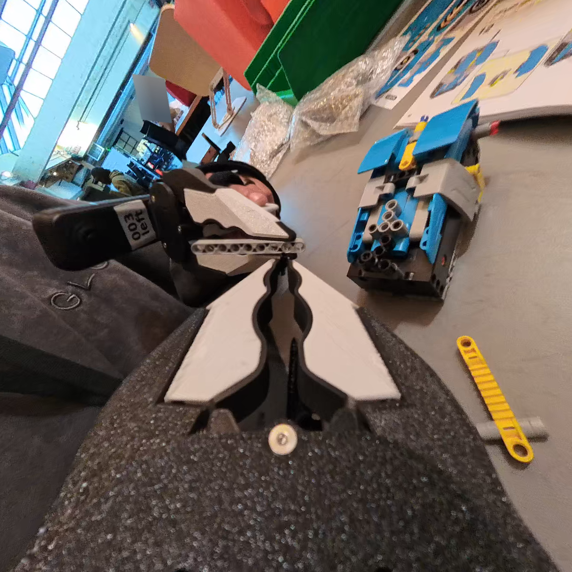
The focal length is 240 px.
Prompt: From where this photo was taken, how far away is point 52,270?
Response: 23.1 cm

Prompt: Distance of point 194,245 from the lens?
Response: 15.2 cm

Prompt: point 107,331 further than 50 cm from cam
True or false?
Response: false

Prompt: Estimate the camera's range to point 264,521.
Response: 4.1 cm

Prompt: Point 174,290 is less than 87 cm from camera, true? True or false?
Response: true

